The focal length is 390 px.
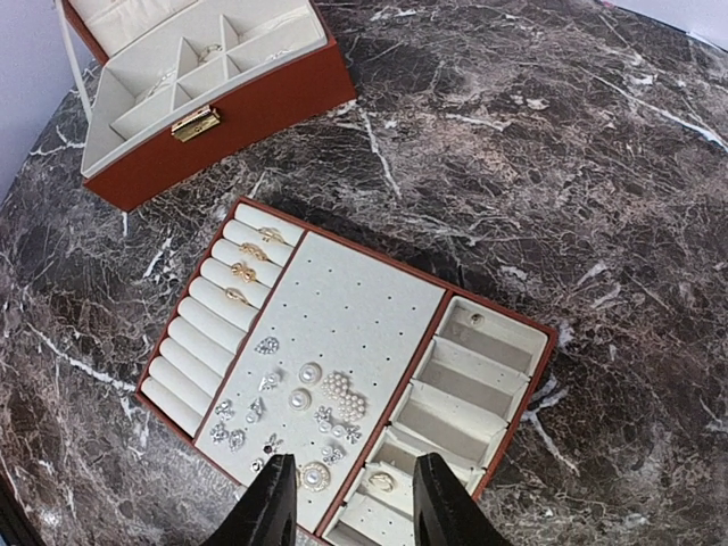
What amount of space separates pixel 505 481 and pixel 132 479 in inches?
10.11

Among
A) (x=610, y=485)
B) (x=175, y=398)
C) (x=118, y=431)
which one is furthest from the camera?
(x=118, y=431)

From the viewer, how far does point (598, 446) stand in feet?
0.555

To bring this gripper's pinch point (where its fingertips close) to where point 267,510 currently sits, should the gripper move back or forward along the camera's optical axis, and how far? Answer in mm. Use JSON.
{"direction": "back", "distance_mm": 26}

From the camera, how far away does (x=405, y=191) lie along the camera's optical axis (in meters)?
0.247

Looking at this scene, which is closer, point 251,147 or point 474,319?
point 474,319

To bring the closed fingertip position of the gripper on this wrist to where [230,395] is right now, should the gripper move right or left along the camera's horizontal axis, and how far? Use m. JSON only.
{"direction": "left", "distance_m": 0.071}

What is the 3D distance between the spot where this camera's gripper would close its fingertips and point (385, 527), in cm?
11.1

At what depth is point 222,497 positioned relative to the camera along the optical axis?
21.3cm

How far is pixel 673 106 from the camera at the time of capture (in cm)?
21.2

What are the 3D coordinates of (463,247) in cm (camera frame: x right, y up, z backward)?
(6.5, 1.6, -22.5)

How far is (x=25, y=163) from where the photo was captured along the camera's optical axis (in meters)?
0.437

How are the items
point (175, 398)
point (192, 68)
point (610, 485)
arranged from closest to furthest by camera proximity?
point (610, 485) < point (175, 398) < point (192, 68)

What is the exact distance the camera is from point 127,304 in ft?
0.922

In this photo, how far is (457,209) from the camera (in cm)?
23.4

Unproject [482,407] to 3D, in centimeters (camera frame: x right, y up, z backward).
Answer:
(6.5, -6.7, -18.0)

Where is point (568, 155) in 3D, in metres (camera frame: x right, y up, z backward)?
(0.143, 0.079, -0.225)

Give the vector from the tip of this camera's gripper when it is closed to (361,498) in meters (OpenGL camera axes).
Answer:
(0.004, -0.062, -0.082)

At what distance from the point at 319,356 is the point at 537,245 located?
0.141 m

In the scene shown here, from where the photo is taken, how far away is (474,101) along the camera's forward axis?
0.255 m

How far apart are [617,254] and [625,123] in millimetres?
106

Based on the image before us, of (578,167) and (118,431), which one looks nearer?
(578,167)

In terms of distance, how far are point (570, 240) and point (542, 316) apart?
51 millimetres

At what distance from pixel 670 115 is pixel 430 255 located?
22.4 centimetres

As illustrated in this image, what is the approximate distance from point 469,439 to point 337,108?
0.247 metres

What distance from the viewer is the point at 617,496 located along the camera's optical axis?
0.513 ft

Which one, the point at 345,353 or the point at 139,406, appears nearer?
the point at 345,353
